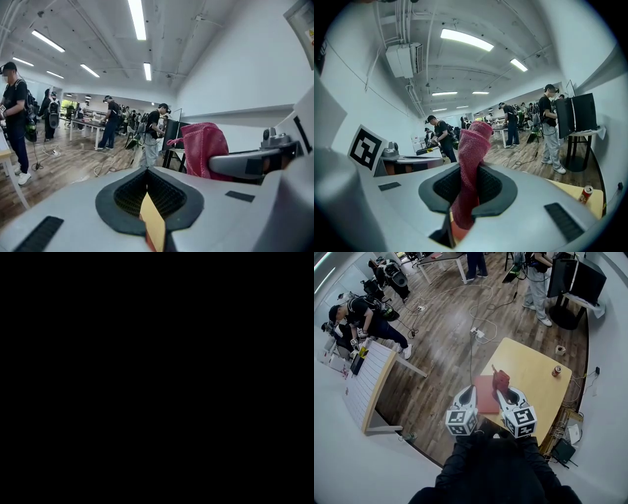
Is it the point at x=71, y=111 or the cloth at x=204, y=148 that's farther from the camera? Reply in plain English.
The point at x=71, y=111 sits farther back.
Is it the point at x=178, y=89 or the point at x=87, y=172 that's farther from the camera? Reply in plain English.
The point at x=178, y=89 sits farther back.
Is it the point at x=89, y=161 or the point at x=220, y=92 that's farther from the camera? Reply in plain English.
The point at x=89, y=161 sits farther back.
Is it the point at x=196, y=117 or the point at x=174, y=132 that's farther from the camera? Reply in plain English.
The point at x=196, y=117 sits farther back.
Say how far the point at x=71, y=111 is from the cloth at x=204, y=148. Reply in plain English.
It's about 6.18 meters.
Please give distance of the point at x=87, y=172 from the point at x=178, y=89. Reply in plain English.
Roughly 4.61 meters in a straight line.
